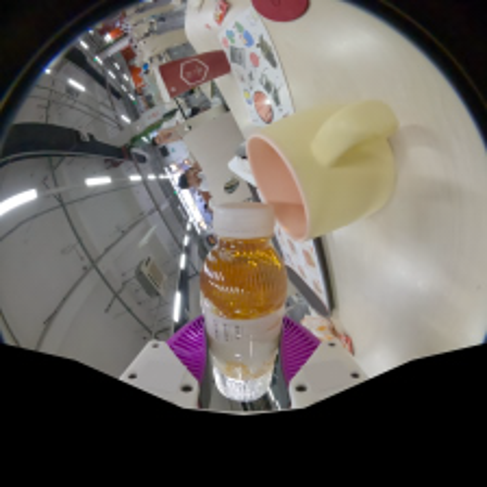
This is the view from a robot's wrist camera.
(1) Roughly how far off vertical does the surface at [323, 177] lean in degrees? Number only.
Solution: 8
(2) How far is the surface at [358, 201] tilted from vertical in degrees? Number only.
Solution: 4
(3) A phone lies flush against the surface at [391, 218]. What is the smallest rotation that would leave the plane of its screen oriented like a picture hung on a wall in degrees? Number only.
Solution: 90
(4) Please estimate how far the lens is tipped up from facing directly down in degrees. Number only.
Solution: 87
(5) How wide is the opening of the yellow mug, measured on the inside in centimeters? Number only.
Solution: 7.8
